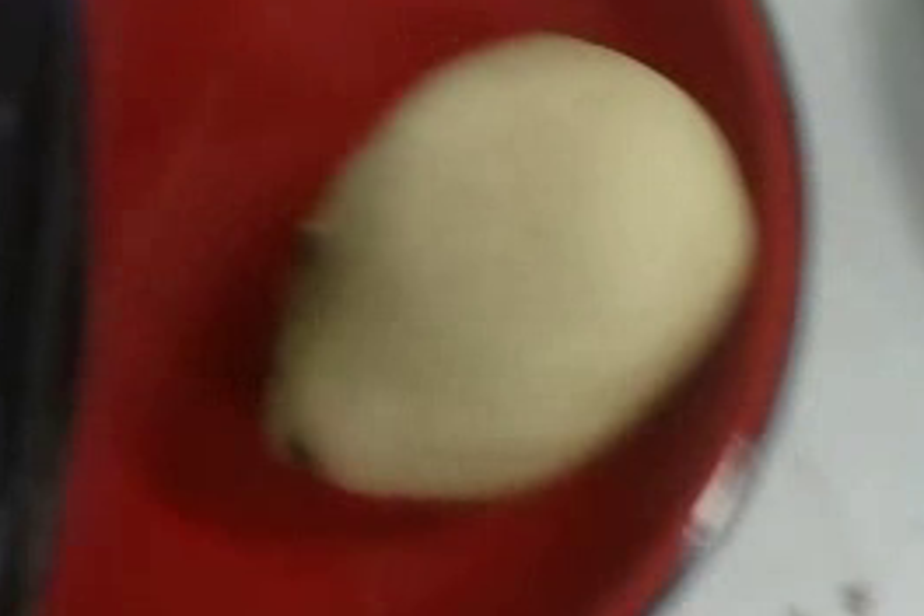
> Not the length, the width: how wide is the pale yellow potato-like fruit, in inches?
3.4
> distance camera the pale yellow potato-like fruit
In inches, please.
13.4
